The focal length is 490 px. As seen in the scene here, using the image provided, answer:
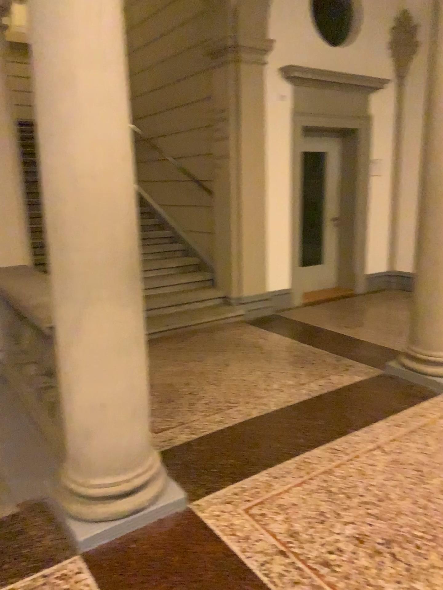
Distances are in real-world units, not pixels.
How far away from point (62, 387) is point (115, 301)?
435 millimetres

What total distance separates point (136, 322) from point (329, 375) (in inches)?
85.2

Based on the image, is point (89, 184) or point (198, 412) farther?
point (198, 412)

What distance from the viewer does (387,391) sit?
11.6ft

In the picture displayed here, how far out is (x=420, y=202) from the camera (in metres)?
3.59

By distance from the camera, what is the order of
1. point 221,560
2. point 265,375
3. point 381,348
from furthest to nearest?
1. point 381,348
2. point 265,375
3. point 221,560

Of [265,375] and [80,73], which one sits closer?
[80,73]

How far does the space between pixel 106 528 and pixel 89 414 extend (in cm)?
50

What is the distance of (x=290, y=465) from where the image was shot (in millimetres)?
2619

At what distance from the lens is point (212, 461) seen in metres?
2.69

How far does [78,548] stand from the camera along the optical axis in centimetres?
208

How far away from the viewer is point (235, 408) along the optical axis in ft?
11.0

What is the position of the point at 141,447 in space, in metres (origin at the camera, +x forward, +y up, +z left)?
(2.26, -0.73, 0.37)

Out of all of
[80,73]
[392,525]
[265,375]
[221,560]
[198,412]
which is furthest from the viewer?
[265,375]

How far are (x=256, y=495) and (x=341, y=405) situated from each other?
1173 millimetres

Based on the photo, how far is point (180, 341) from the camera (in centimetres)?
481

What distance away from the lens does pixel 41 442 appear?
2891 mm

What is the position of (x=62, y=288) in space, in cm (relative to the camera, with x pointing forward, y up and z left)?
(199, 0, 64)

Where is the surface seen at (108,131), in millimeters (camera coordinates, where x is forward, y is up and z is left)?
(1953, 628, 447)

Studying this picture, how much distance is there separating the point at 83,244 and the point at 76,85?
60cm

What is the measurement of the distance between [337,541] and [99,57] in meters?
2.18

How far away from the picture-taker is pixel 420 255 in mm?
3643
